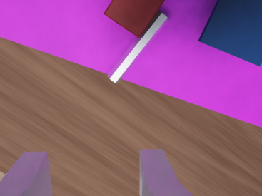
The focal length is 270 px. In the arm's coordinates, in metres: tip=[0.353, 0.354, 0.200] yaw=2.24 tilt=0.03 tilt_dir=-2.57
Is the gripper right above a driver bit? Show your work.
Driver bit: pixel (138, 47)
Spot straight below the gripper: (107, 83)
Offset right in the image ≈ 0.022 m
Offset up in the image ≈ 0.028 m
Image right, in the arm's axes = (cos(yaw), sin(yaw)) = (cos(2.24), sin(2.24)) = (-0.620, 0.784)
Image up, in the arm's axes = (-sin(yaw), cos(yaw)) = (-0.784, -0.620)
Move = offset right × image right + offset up × image up = 0.022 × (-0.620, 0.784) + 0.028 × (-0.784, -0.620) = (-0.036, 0.000) m
Goal = tip + move = (0.353, 0.354) + (-0.036, 0.000) = (0.317, 0.354) m
Distance to move = √((-0.036)² + 0.000²) = 0.036 m
Lined up (within 0.02 m)? 0.036 ≥ 0.02, so no
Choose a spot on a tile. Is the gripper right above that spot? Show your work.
Tile: pixel (246, 18)
Spot straight below the gripper: (107, 83)
Offset right in the image ≈ 0.096 m
Offset up in the image ≈ 0.046 m
Image right, in the arm's axes = (cos(yaw), sin(yaw)) = (cos(2.24), sin(2.24)) = (-0.620, 0.784)
Image up, in the arm's axes = (-sin(yaw), cos(yaw)) = (-0.784, -0.620)
Move = offset right × image right + offset up × image up = 0.096 × (-0.620, 0.784) + 0.046 × (-0.784, -0.620) = (-0.096, 0.047) m
Goal = tip + move = (0.353, 0.354) + (-0.096, 0.047) = (0.257, 0.401) m
Distance to move = √((-0.096)² + 0.047²) = 0.107 m
Lined up (within 0.02 m)? 0.107 ≥ 0.02, so no
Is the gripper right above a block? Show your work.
Block: pixel (135, 4)
Spot straight below the gripper: (107, 83)
Offset right in the image ≈ 0.020 m
Offset up in the image ≈ 0.056 m
Image right, in the arm's axes = (cos(yaw), sin(yaw)) = (cos(2.24), sin(2.24)) = (-0.620, 0.784)
Image up, in the arm's axes = (-sin(yaw), cos(yaw)) = (-0.784, -0.620)
Move = offset right × image right + offset up × image up = 0.020 × (-0.620, 0.784) + 0.056 × (-0.784, -0.620) = (-0.056, -0.019) m
Goal = tip + move = (0.353, 0.354) + (-0.056, -0.019) = (0.297, 0.335) m
Distance to move = √((-0.056)² + (-0.019)²) = 0.059 m
Lined up (within 0.02 m)? 0.059 ≥ 0.02, so no
